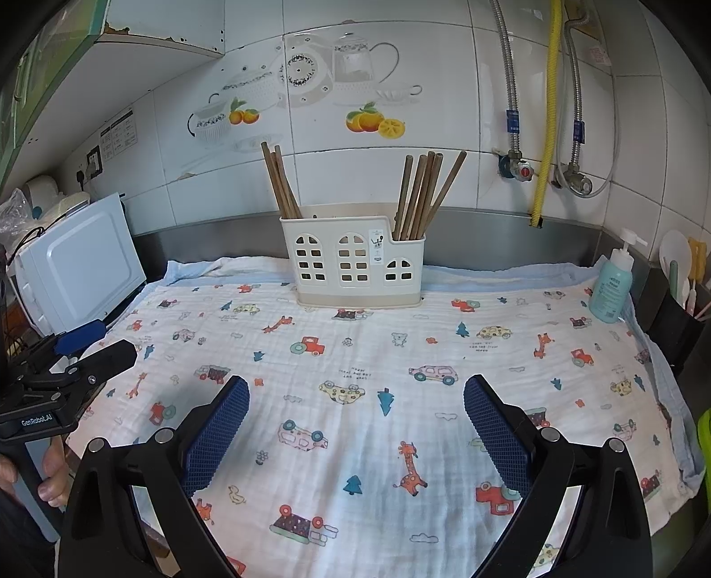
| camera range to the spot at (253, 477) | 20 cm |
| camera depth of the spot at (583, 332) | 31 cm |
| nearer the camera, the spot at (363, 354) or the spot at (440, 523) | The spot at (440, 523) |
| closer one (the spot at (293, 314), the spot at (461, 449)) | The spot at (461, 449) |
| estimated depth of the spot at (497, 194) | 44 cm |
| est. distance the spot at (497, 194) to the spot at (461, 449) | 43 cm |
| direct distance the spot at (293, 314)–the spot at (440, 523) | 34 cm |
